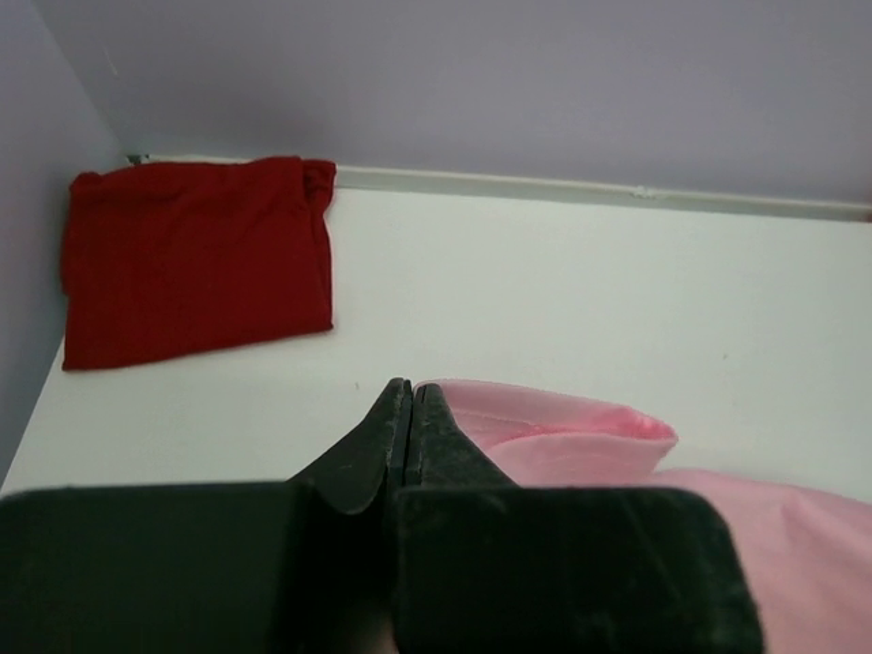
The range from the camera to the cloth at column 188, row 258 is 51.3 centimetres.
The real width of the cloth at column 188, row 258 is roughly 25.0 centimetres.
